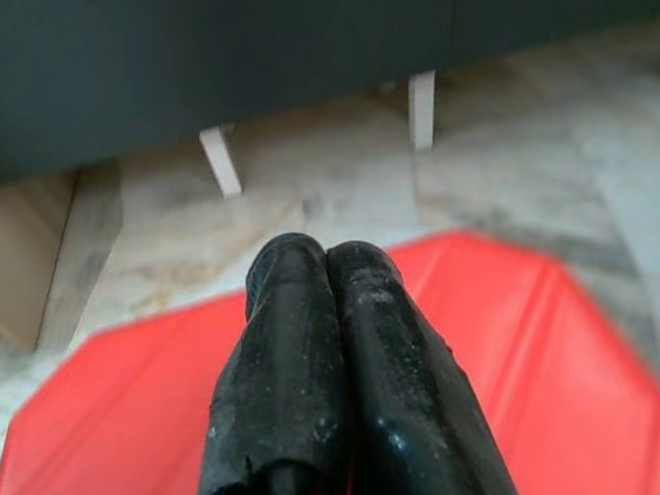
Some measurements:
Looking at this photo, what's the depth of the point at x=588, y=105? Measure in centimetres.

96.5 centimetres.

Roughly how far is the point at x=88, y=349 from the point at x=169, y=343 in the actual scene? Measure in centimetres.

4.2 centimetres.

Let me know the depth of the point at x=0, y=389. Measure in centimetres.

74.3 centimetres.

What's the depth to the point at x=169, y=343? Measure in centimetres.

21.4 centimetres.

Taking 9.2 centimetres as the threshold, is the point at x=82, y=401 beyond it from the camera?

Yep.

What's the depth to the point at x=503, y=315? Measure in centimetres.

20.4 centimetres.

